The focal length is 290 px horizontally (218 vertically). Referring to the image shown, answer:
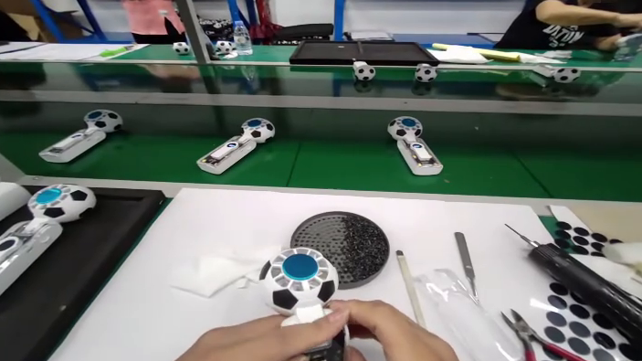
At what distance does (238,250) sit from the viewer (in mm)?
366

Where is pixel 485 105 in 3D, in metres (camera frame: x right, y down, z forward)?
(0.416, -0.253, 0.695)

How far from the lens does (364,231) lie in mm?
371

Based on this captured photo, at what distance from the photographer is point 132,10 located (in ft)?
5.119

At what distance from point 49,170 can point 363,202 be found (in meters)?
0.574

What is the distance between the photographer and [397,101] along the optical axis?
27.54 inches

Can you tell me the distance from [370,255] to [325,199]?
11.4cm

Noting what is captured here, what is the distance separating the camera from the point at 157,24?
1700 millimetres

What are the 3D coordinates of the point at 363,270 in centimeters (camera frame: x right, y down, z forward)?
(4.7, 12.8, 33.4)

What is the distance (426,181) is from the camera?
48.4 centimetres

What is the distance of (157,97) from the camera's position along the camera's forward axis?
83.9 cm

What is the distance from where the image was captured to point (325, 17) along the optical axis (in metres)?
2.433

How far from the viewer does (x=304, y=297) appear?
0.227 metres

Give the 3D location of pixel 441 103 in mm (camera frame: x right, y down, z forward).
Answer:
(316, -268, 716)
